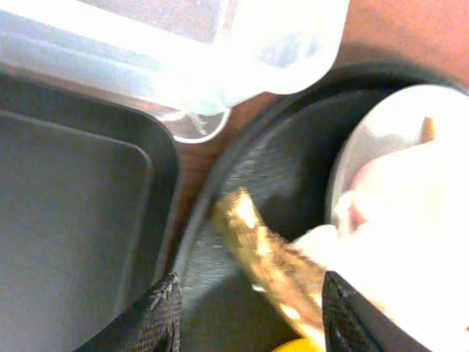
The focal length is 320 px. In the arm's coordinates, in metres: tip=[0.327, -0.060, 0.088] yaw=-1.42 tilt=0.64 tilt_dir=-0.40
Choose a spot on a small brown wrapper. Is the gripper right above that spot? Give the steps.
Small brown wrapper: at (258, 248)
Going straight down, the gripper lands at: (193, 246)
Gap right in the image ≈ 0.026 m
Gap up in the image ≈ 0.002 m
Image right, in the arm's axes = (cos(yaw), sin(yaw)) = (cos(-1.42), sin(-1.42)) = (0.150, -0.989)
Image up, in the arm's axes = (-sin(yaw), cos(yaw)) = (0.989, 0.150)
Move = gap right × image right + gap up × image up = 0.026 × (0.150, -0.989) + 0.002 × (0.989, 0.150) = (0.006, -0.025) m
New position = tip + move = (0.327, -0.060) + (0.006, -0.025) = (0.333, -0.085) m
Length of the move = √(0.006² + (-0.025)²) = 0.026 m
Lined up (within 0.02 m)? 0.026 ≥ 0.02, so no
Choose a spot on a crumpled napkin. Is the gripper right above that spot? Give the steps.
Crumpled napkin: at (429, 235)
Going straight down, the gripper lands at: (193, 246)
Gap right in the image ≈ 0.120 m
Gap up in the image ≈ 0.008 m
Image right, in the arm's axes = (cos(yaw), sin(yaw)) = (cos(-1.42), sin(-1.42)) = (0.150, -0.989)
Image up, in the arm's axes = (-sin(yaw), cos(yaw)) = (0.989, 0.150)
Move = gap right × image right + gap up × image up = 0.120 × (0.150, -0.989) + 0.008 × (0.989, 0.150) = (0.026, -0.117) m
New position = tip + move = (0.327, -0.060) + (0.026, -0.117) = (0.353, -0.177) m
Length of the move = √(0.026² + (-0.117)²) = 0.120 m
Lined up (within 0.02 m)? 0.120 ≥ 0.02, so no
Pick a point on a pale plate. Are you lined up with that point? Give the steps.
Pale plate: at (381, 127)
Going straight down, the gripper lands at: (193, 246)
Gap right in the image ≈ 0.139 m
Gap up in the image ≈ 0.082 m
Image right, in the arm's axes = (cos(yaw), sin(yaw)) = (cos(-1.42), sin(-1.42)) = (0.150, -0.989)
Image up, in the arm's axes = (-sin(yaw), cos(yaw)) = (0.989, 0.150)
Move = gap right × image right + gap up × image up = 0.139 × (0.150, -0.989) + 0.082 × (0.989, 0.150) = (0.102, -0.125) m
New position = tip + move = (0.327, -0.060) + (0.102, -0.125) = (0.429, -0.185) m
Length of the move = √(0.102² + (-0.125)²) = 0.161 m
Lined up (within 0.02 m)? 0.161 ≥ 0.02, so no
